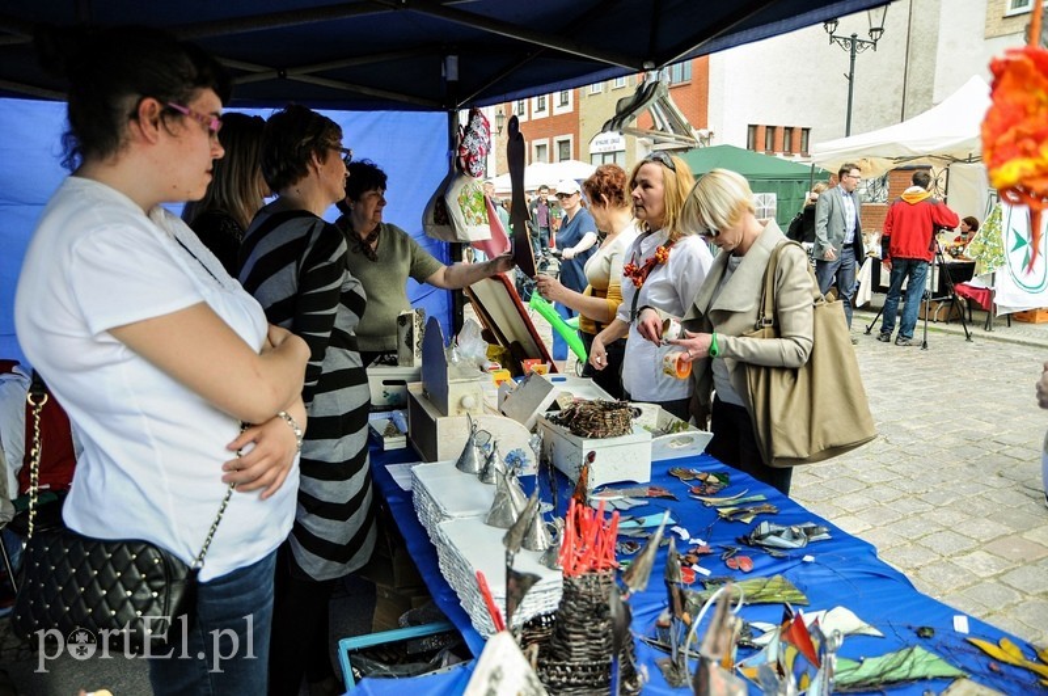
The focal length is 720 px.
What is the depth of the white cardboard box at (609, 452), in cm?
211.9
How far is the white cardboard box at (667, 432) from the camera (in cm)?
238.3
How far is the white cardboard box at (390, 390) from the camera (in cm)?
289.8
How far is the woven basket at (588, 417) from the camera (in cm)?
213.3
